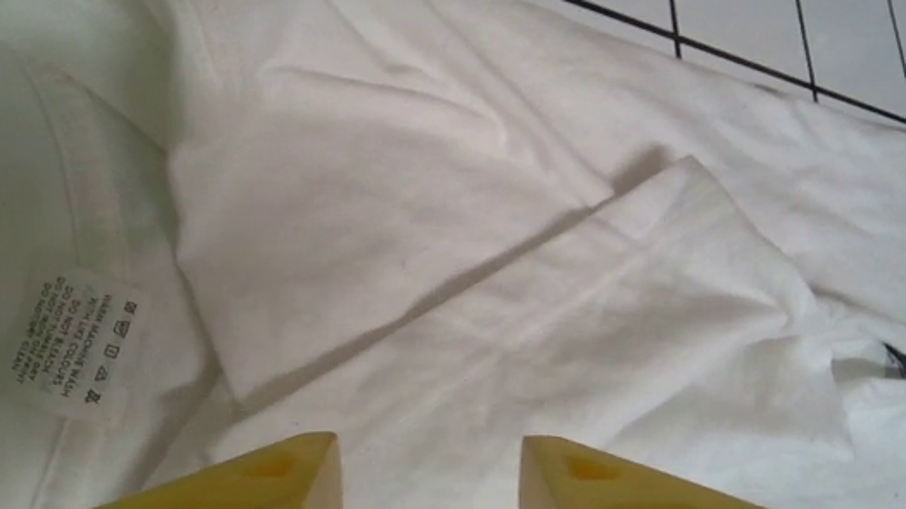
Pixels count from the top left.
Q: Using the white sewn-in care label as the origin, is the fabric located at (475, 223) up or down along the image's vertical axis?
A: up
Q: If the gripper stays put, does the white sewn-in care label need to shift left to align with it? Reply YES or NO.
A: NO
Q: Moving the fabric located at (475, 223) horizontally to reach the white sewn-in care label: right or left?
A: left
